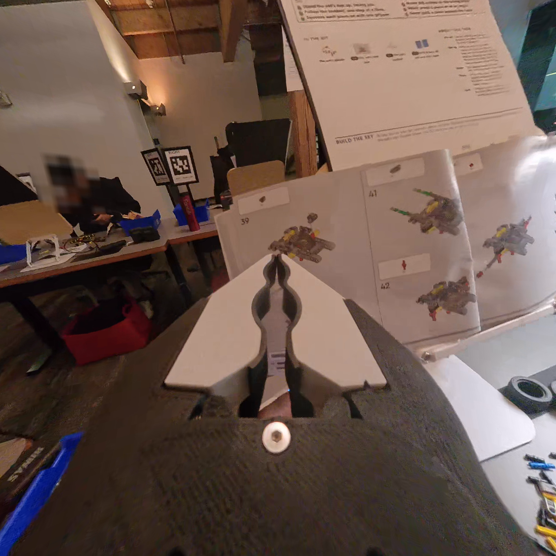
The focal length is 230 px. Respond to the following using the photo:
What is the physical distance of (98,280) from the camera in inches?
53.55

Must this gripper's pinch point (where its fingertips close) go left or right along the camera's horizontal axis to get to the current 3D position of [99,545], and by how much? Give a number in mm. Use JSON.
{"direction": "left", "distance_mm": 28}

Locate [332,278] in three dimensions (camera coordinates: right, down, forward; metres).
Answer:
(0.055, 0.000, 0.237)

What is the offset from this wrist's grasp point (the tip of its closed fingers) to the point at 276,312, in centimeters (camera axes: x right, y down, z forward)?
(-0.1, 5.1, 9.4)

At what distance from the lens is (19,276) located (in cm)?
121.4

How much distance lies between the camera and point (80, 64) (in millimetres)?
2963

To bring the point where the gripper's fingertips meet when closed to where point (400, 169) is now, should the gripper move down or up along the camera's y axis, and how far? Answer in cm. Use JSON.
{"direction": "up", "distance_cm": 9.1}

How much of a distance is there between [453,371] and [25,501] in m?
0.583

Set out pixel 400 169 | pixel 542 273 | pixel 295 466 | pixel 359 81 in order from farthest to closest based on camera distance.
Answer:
1. pixel 542 273
2. pixel 359 81
3. pixel 400 169
4. pixel 295 466

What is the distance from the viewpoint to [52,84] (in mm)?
2978

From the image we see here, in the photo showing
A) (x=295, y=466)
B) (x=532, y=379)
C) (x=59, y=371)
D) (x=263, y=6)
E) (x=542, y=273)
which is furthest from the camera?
(x=263, y=6)

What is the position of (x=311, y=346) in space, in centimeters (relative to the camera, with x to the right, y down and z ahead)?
(1.1, 2.2, 7.6)

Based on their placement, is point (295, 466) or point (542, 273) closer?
point (295, 466)

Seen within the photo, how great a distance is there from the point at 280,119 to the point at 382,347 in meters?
1.321

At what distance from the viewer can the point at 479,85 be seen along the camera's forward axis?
11.02 inches

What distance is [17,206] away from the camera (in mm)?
1190

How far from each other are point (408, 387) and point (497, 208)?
305mm

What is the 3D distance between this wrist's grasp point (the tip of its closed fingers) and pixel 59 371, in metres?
2.117

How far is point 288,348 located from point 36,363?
2334 millimetres

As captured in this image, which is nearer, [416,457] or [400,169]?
[416,457]

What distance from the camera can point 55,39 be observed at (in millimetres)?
2824

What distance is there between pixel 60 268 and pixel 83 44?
3.530 metres

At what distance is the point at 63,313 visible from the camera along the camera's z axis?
87.16 inches

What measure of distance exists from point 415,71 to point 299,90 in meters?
2.255

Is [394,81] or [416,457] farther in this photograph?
[394,81]

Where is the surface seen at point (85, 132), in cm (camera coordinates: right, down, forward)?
(-267.5, -202.6, 324.7)

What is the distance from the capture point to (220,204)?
192.2cm
